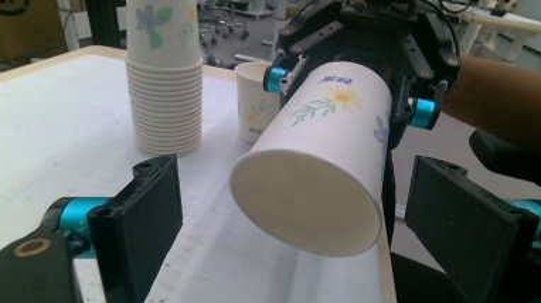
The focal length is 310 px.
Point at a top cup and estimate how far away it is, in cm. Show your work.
Pixel: (163, 37)
Edges: (128, 33), (197, 33)
Size in pixels = 197 - 128 = 69 px
True size ≈ 5.9 cm
Depth = focal length · true size / size in pixels = 310 · 5.9 / 69 = 26.5 cm
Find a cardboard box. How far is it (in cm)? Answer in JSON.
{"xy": [14, 26], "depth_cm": 196.2}
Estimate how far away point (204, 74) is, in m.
0.551
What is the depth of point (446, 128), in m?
2.154
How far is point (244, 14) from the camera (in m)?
4.004
